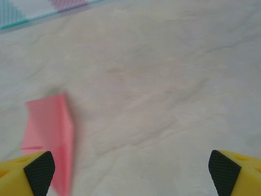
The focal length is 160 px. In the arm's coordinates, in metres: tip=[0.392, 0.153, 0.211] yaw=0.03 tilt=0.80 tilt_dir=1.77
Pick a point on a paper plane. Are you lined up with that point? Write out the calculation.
Paper plane: pixel (51, 130)
Spot straight below the gripper: (150, 154)
Gap right in the picture ≈ -0.186 m
Gap up in the picture ≈ 0.044 m
Picture right, in the arm's axes = (cos(yaw), sin(yaw)) = (cos(0.03), sin(0.03)) = (1.000, 0.030)
Picture up, in the arm's axes = (-sin(yaw), cos(yaw)) = (-0.030, 1.000)
Move = gap right × picture right + gap up × picture up = -0.186 × (1.000, 0.030) + 0.044 × (-0.030, 1.000) = (-0.187, 0.038) m
New position = tip + move = (0.392, 0.153) + (-0.187, 0.038) = (0.205, 0.191) m
Length of the move = √((-0.187)² + 0.038²) = 0.191 m
Lined up (within 0.02 m)? 0.191 ≥ 0.02, so no
